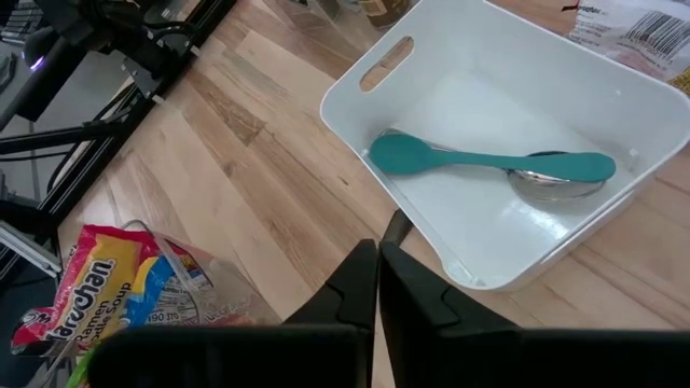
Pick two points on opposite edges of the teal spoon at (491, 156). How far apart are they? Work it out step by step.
Physical size: about 17.7 cm
Edges: (370, 152), (613, 162)
Apparent size = sqrt((613 - 370)^2 + (162 - 152)^2) = 243 px
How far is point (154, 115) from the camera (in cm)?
60.8
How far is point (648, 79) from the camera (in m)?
0.171
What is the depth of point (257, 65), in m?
0.502
